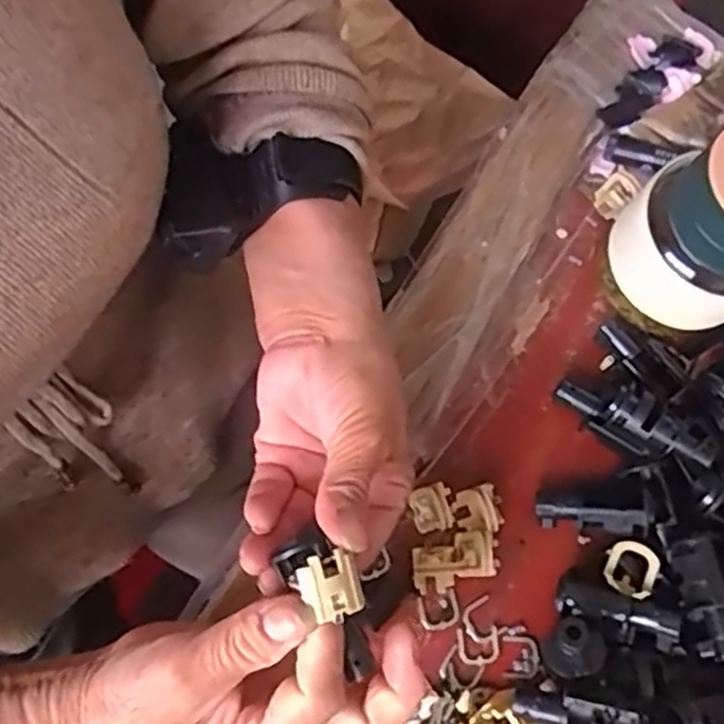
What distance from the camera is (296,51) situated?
33.3cm

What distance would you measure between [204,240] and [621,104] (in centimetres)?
25.4

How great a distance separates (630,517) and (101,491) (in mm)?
257

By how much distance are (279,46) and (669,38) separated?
240 mm

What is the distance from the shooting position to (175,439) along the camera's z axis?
1.276ft

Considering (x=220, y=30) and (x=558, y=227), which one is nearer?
(x=220, y=30)

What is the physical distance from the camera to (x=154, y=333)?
0.385 m

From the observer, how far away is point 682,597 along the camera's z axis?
0.333 meters

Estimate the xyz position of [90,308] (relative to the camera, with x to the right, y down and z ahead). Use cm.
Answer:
(-10.3, -2.0, 27.9)

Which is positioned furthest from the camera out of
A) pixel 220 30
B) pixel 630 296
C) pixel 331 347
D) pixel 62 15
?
pixel 630 296

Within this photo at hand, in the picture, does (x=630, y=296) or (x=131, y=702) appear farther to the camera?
(x=630, y=296)

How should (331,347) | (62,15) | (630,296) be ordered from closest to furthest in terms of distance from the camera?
1. (62,15)
2. (331,347)
3. (630,296)

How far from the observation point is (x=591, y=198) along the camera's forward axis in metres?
0.419

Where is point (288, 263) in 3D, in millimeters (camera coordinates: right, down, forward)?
(-32, -43, 322)

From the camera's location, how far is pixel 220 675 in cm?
24.6

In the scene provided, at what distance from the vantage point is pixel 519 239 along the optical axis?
1.280ft

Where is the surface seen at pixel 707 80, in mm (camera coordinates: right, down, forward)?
(196, -159, 415)

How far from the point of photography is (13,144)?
23.1cm

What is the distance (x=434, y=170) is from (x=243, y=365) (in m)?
0.463

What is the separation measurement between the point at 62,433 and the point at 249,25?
201 millimetres

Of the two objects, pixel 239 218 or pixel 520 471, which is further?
pixel 520 471

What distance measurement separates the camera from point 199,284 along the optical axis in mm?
411

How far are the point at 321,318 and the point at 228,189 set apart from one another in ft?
0.242
